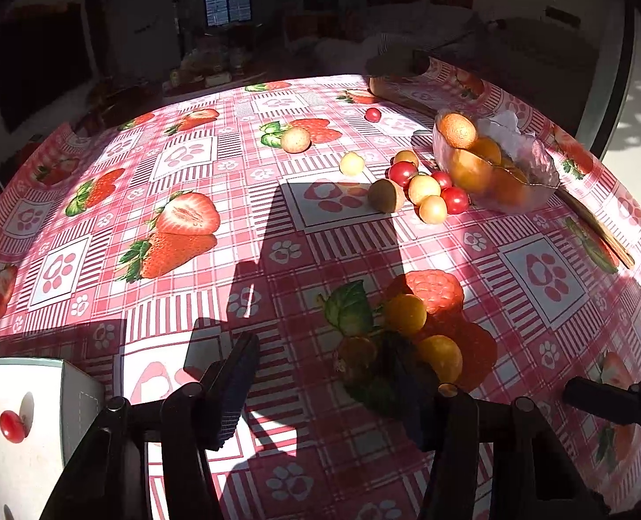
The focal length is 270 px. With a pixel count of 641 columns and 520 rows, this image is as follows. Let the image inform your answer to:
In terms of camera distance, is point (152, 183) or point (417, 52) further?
point (417, 52)

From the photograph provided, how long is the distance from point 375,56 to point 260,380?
1.49m

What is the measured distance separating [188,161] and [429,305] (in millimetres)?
248

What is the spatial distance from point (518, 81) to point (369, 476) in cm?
134.4

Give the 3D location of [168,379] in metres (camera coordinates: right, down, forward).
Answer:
(-0.075, 0.058, 0.109)

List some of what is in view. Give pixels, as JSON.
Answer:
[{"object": "wooden stick", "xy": [602, 230]}, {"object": "red cherry tomato", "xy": [12, 427]}, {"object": "white box", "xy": [75, 389]}]

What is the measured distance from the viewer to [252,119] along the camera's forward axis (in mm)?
302

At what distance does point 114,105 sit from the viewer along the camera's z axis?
6.226 ft

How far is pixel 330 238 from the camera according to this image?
0.17 meters

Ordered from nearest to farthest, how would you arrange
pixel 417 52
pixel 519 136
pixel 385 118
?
pixel 519 136, pixel 385 118, pixel 417 52

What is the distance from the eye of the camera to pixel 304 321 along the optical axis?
13.2 centimetres

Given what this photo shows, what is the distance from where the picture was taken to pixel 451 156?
0.576ft

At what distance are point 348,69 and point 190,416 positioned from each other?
182.2 centimetres

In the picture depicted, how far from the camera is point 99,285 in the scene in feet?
0.47

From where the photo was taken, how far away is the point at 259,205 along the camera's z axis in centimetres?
18.9

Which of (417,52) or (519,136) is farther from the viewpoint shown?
(417,52)

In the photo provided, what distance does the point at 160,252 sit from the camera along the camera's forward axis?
160 millimetres

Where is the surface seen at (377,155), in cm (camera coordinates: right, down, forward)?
(5.3, -9.8, 23.7)
